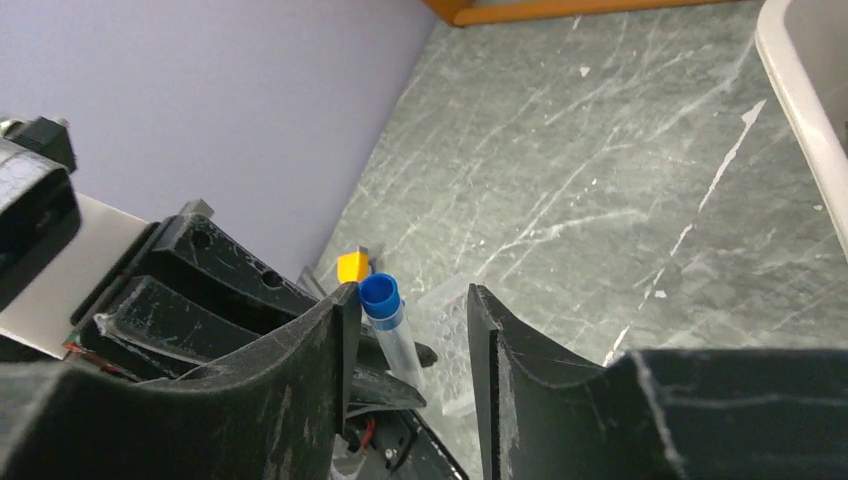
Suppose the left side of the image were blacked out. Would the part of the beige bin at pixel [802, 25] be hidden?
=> No.
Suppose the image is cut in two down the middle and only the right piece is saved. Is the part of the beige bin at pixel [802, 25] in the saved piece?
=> Yes.
